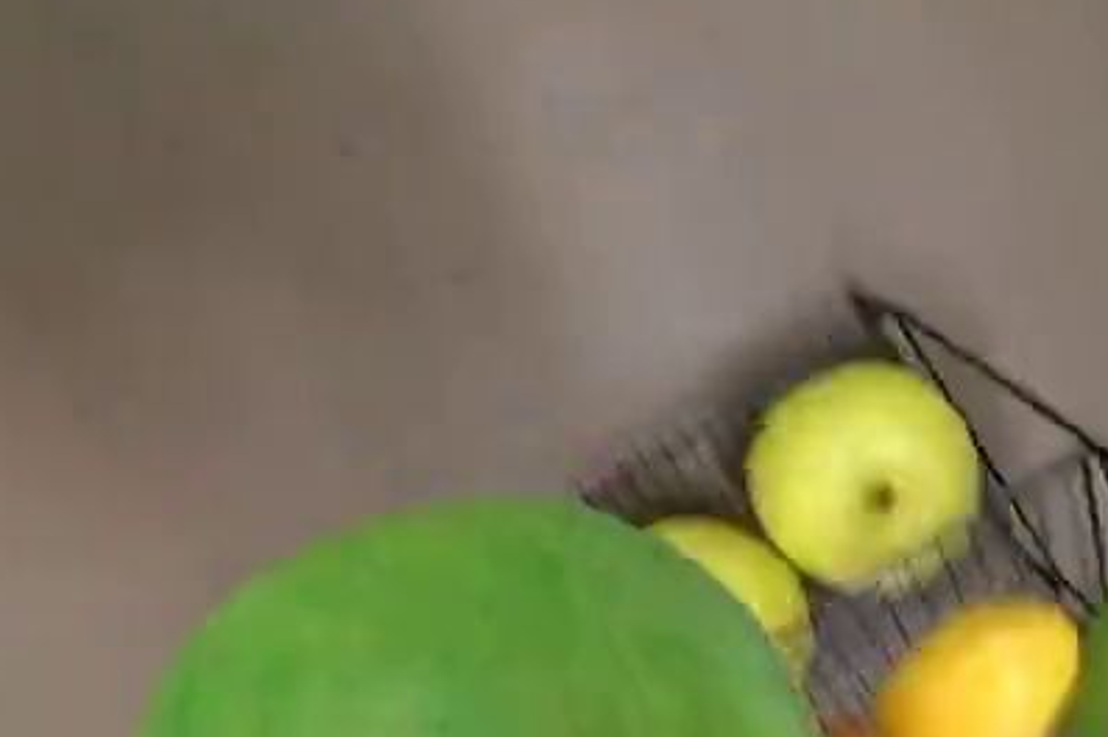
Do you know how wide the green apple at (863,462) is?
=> Approximately 0.106 metres.
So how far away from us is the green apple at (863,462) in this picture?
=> 0.498 metres from the camera.
